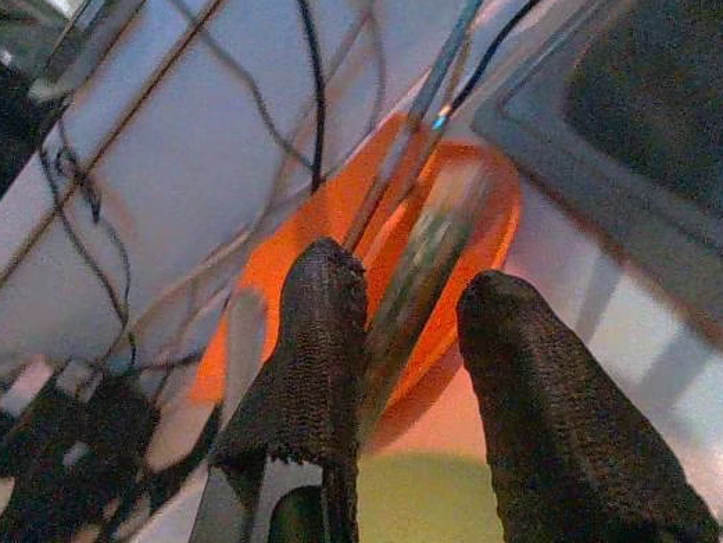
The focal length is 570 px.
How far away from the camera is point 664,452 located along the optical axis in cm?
6.3

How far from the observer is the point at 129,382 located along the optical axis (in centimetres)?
54.0

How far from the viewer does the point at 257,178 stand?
1.567ft

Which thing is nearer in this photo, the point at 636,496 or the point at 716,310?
the point at 636,496

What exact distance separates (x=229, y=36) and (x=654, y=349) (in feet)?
1.25

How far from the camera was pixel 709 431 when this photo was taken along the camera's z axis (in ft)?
0.46

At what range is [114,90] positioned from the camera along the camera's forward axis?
0.43 meters

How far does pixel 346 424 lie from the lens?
0.215ft

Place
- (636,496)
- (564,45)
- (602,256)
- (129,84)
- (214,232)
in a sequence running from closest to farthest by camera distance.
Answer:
(636,496) → (602,256) → (564,45) → (129,84) → (214,232)

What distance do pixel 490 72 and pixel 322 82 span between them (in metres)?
0.14

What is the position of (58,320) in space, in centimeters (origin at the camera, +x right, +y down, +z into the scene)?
(-29.3, 4.7, 54.0)

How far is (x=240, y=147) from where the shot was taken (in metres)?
0.47

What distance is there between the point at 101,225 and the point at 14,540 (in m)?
0.27

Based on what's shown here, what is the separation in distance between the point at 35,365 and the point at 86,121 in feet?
0.76

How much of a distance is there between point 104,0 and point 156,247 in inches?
8.22

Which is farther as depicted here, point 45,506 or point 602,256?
point 45,506

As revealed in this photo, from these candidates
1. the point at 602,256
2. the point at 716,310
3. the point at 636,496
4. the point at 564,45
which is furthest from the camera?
the point at 564,45

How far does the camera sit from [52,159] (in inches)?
17.72

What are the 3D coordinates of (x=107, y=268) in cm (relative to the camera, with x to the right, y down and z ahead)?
(-23.4, -0.3, 51.5)

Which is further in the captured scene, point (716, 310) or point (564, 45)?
point (564, 45)

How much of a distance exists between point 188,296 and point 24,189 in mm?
162

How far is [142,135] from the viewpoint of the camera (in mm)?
459

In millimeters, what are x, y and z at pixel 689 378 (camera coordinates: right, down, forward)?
(91, 30, 153)
